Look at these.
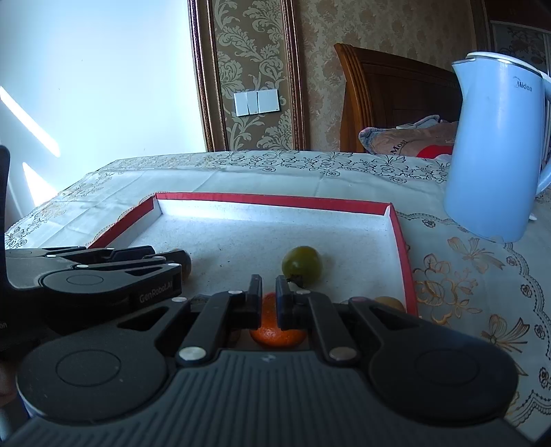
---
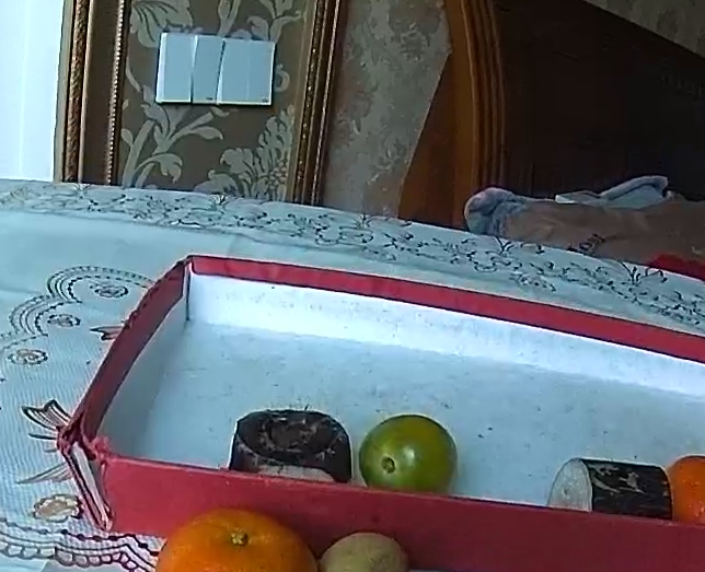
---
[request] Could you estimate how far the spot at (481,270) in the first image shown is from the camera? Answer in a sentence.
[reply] The distance between the camera and the spot at (481,270) in the first image shown comes out to 19.4 cm.
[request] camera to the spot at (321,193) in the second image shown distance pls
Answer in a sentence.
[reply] The estimated depth of the spot at (321,193) in the second image shown from the camera is 130.4 cm.
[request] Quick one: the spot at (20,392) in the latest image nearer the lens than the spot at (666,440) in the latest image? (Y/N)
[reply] Y
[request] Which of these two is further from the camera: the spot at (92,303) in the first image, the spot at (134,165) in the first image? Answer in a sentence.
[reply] Checking the spot at (92,303) in the first image against the spot at (134,165) in the first image, the farther from the camera turns out to be the spot at (134,165) in the first image.
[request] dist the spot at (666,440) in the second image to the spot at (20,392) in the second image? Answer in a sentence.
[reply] The actual distance between the spot at (666,440) in the second image and the spot at (20,392) in the second image is close to 29.7 cm.
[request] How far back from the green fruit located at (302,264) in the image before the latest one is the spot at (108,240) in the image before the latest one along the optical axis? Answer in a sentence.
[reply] The extra depth of the spot at (108,240) in the image before the latest one over the green fruit located at (302,264) in the image before the latest one is 6.7 cm.
